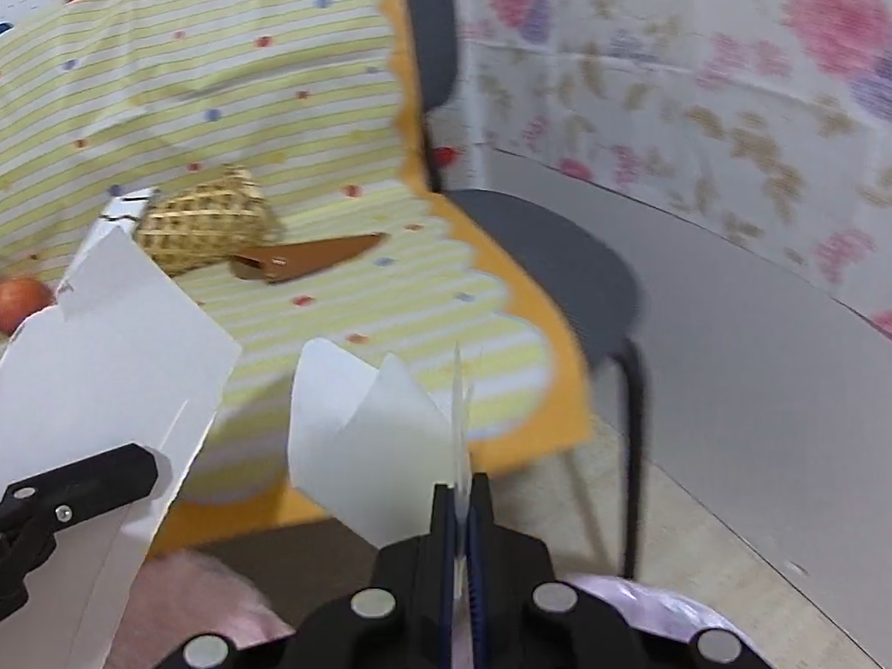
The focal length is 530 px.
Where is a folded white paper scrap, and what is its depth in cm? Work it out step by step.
Location: (368, 446)
Edges: (288, 437), (467, 453)
Size in pixels = √((467 - 288)² + (453 - 437)²) = 180 px
Real size ≈ 4.6 cm
Distance = focal length × real size / size in pixels = 530 × 4.6 / 180 = 13.5 cm
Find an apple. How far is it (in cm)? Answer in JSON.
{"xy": [16, 304], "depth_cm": 43.7}
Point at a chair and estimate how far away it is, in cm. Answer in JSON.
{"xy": [538, 240], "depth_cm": 41.0}
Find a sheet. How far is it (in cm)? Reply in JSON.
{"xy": [94, 410], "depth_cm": 13.9}
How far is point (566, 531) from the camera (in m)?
0.74
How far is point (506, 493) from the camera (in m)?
0.80
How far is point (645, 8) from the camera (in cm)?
46.5
